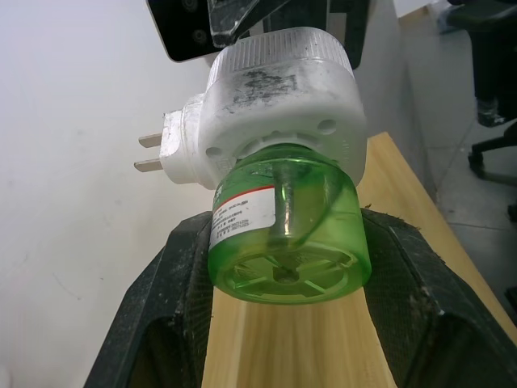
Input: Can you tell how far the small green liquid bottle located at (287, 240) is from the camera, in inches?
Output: around 2.6 inches
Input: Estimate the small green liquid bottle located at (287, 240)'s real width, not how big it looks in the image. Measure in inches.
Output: around 1.4 inches
